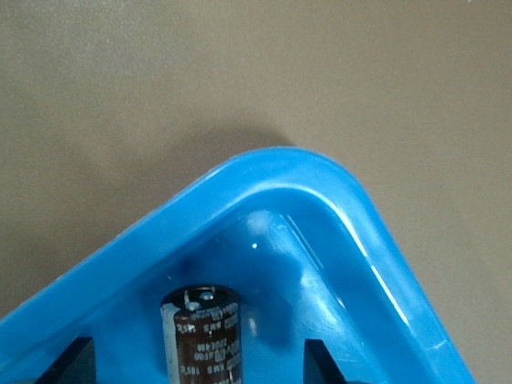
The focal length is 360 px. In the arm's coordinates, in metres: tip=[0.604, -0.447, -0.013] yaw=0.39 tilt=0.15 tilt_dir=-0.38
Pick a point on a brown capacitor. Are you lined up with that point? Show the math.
Brown capacitor: at (205, 367)
Where the gripper would land: (199, 358)
Error right in the image ≈ 0.002 m
Error up in the image ≈ 0.018 m, after correcting for the viewing angle (in raw pixels, the point is below the landing spot)
Image right, in the arm's axes = (cos(yaw), sin(yaw)) = (cos(0.39), sin(0.39)) = (0.925, 0.380)
Image up, in the arm's axes = (-sin(yaw), cos(yaw)) = (-0.380, 0.925)
Move = error right · image right + error up · image up = 0.002 · (0.925, 0.380) + 0.018 · (-0.380, 0.925) = (-0.005, 0.017) m
Goal = tip + move = (0.604, -0.447) + (-0.005, 0.017) = (0.599, -0.430) m
Distance to move = √((-0.005)² + 0.017²) = 0.018 m
Lined up (within 0.02 m)? 0.018 < 0.02, so yes
